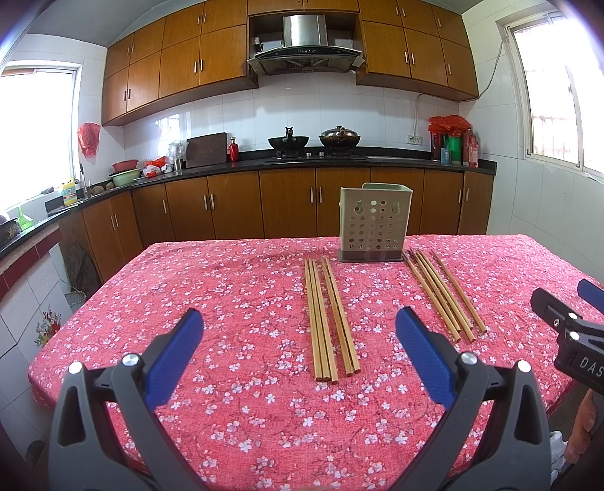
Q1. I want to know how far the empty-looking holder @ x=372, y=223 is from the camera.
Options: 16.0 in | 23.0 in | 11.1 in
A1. 16.0 in

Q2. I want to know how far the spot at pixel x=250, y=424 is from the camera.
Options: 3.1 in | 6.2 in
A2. 6.2 in

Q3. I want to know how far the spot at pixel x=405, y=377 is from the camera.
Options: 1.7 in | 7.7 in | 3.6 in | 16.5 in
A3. 7.7 in

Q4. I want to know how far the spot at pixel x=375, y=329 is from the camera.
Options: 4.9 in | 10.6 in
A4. 10.6 in

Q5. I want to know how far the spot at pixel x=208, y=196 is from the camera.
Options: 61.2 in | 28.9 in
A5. 61.2 in

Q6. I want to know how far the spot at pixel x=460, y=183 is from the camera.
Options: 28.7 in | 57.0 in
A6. 57.0 in

